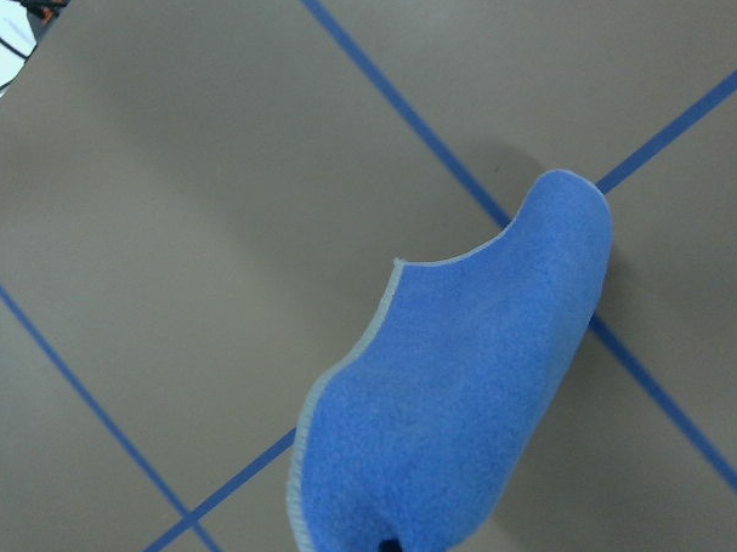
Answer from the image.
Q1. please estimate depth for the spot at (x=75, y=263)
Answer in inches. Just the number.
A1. 20.0

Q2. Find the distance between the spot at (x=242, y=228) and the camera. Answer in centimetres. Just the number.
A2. 46.0

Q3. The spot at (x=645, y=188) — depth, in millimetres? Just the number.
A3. 378

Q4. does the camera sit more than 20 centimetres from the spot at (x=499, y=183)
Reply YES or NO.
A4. YES

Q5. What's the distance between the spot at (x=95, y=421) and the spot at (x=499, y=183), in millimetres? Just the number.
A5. 428

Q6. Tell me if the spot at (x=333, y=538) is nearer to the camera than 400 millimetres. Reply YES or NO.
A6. YES

